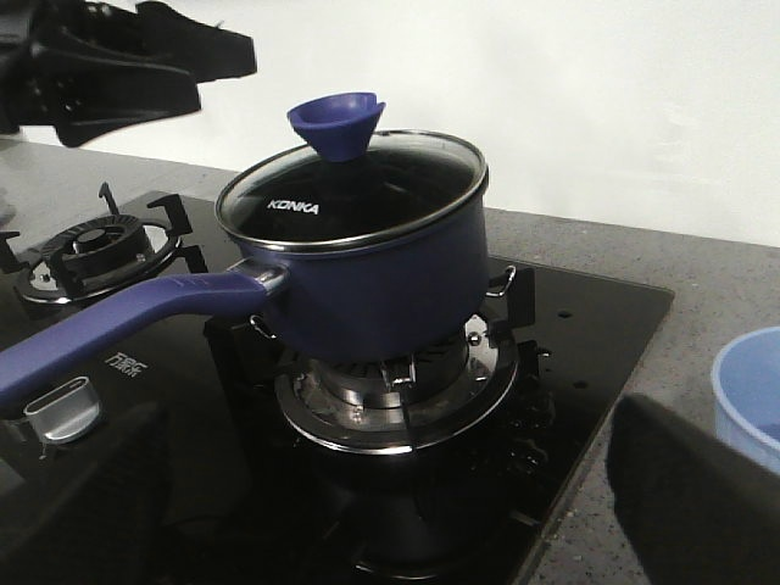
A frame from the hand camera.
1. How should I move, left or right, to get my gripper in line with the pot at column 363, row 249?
With the gripper as reference, the pot at column 363, row 249 sits to the left.
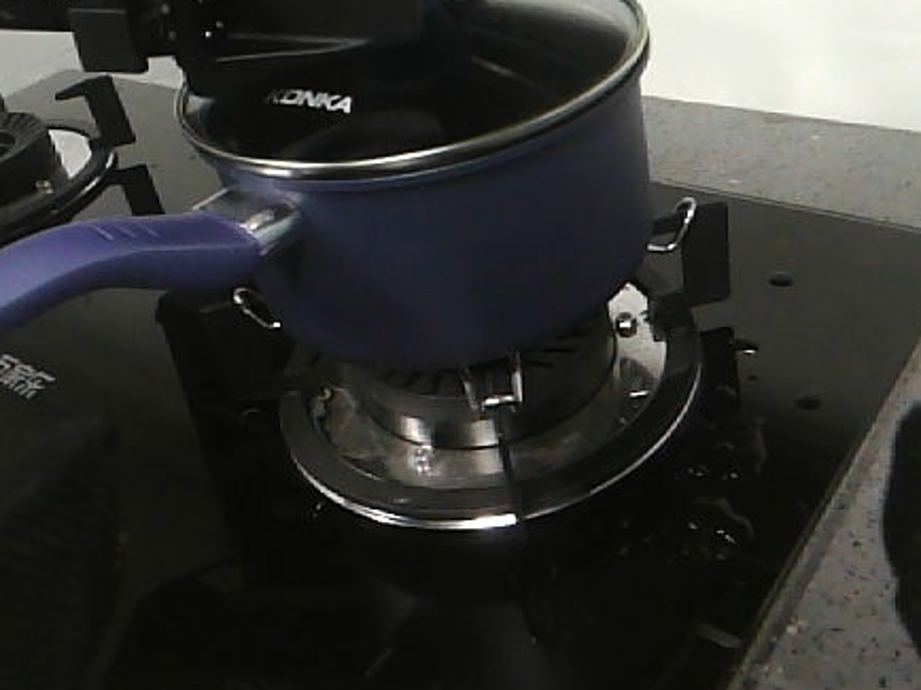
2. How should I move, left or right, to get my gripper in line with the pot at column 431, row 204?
With the gripper as reference, the pot at column 431, row 204 sits to the left.
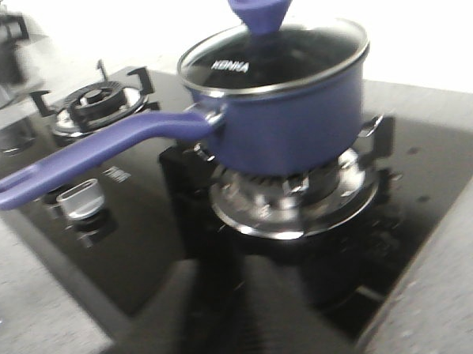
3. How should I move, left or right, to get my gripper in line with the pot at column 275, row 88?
With the gripper as reference, the pot at column 275, row 88 sits to the right.
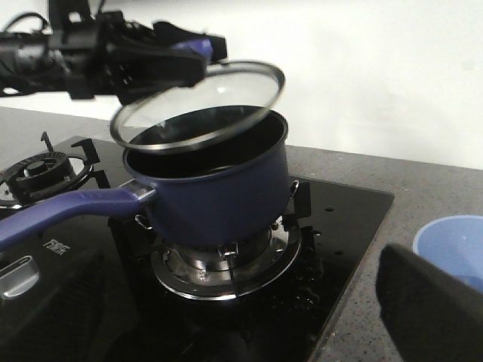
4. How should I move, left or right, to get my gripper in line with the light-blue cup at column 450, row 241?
With the gripper as reference, the light-blue cup at column 450, row 241 sits to the right.
